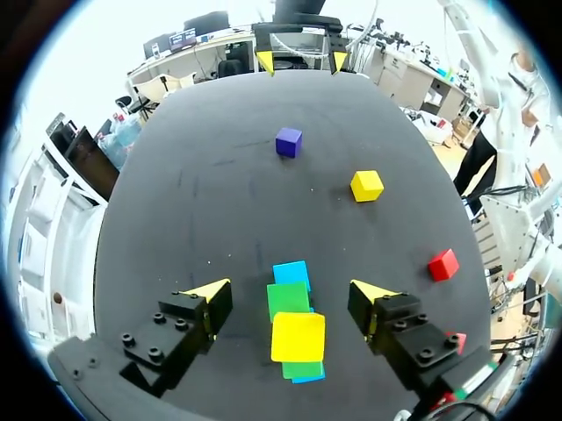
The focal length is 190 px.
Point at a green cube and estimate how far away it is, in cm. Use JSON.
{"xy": [285, 297], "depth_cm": 12.8}
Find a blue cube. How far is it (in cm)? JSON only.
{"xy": [291, 272], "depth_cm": 16.5}
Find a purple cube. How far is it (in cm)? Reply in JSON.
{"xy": [290, 138], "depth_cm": 24.7}
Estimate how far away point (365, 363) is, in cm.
14.3
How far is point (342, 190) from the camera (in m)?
0.245
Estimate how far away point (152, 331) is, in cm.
4.7
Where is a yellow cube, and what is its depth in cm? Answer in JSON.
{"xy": [299, 332], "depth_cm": 9.1}
